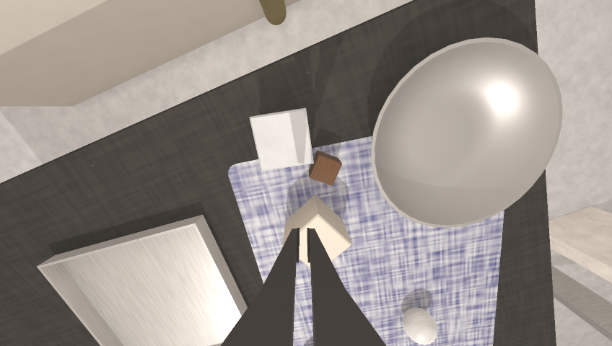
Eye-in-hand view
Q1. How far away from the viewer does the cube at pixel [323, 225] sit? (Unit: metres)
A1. Depth: 0.196 metres.

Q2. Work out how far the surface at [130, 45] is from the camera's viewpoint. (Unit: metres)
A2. 0.714 metres, roughly.

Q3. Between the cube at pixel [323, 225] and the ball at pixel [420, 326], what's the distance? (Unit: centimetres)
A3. 19.1 centimetres or so.

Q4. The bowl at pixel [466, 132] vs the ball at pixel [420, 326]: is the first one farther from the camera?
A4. no

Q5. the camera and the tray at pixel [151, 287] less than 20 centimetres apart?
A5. no

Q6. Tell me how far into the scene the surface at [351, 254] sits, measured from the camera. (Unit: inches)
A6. It's roughly 10.3 inches from the lens.

